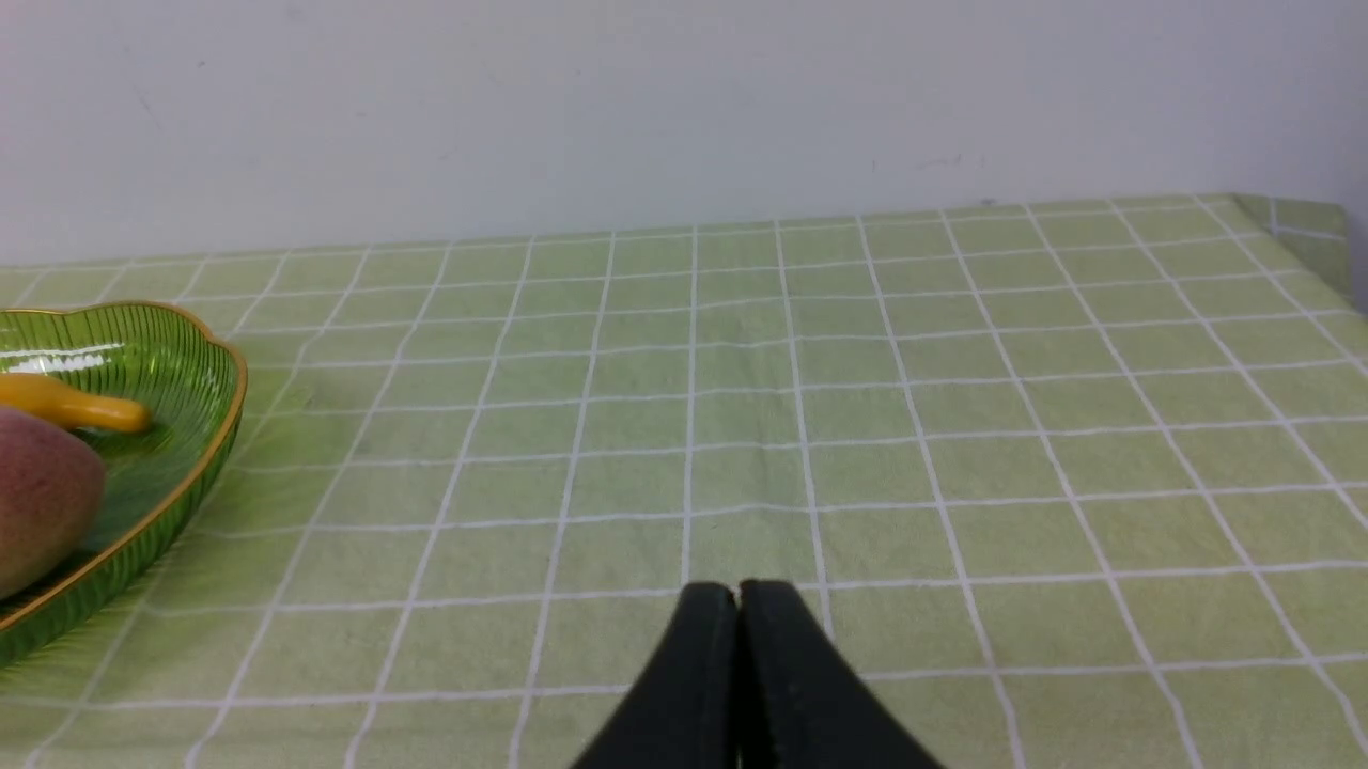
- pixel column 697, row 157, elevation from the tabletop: 4 centimeters
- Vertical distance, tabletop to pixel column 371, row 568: 0 centimeters
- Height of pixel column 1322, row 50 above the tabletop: 8 centimeters
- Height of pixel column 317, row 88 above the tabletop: 9 centimeters
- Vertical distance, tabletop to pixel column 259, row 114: 8 centimeters
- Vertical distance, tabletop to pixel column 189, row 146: 6 centimeters
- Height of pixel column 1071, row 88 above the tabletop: 7 centimeters
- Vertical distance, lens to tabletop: 24 centimeters
